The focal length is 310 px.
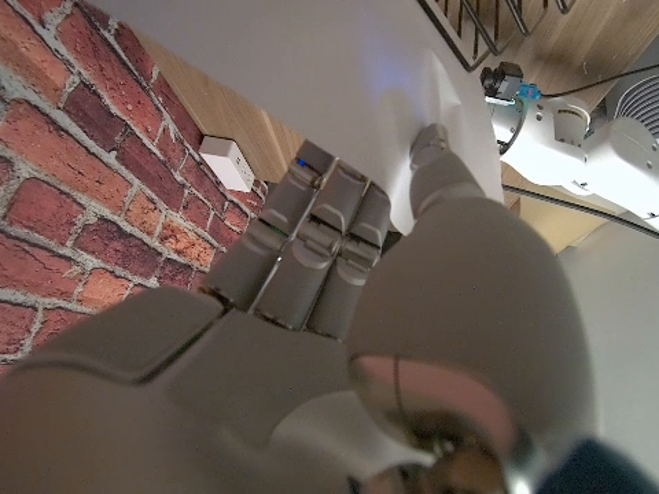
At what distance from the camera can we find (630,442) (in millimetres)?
1083

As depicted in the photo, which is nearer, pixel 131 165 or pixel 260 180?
pixel 131 165

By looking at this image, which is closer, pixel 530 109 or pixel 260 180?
pixel 530 109

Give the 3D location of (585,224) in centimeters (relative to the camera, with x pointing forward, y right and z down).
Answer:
(143.8, 131.2, -10.7)

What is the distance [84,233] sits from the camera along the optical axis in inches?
19.73

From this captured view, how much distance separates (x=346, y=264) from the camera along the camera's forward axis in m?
0.110

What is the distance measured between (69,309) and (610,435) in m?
1.876

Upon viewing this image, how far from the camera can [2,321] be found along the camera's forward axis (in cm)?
41.5

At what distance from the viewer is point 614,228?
54.50 inches

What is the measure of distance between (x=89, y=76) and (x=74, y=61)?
2.4cm

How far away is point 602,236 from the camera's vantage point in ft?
4.759

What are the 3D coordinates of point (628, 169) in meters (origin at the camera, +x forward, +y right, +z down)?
(0.315, 0.339, -0.081)

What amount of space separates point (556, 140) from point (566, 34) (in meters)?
0.139

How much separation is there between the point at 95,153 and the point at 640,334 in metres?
1.828

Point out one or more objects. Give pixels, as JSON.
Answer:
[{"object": "file", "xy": [330, 55]}]

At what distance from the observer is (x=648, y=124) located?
0.765 meters

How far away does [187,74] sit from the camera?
58.2cm

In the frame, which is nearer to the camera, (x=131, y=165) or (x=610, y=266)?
(x=131, y=165)
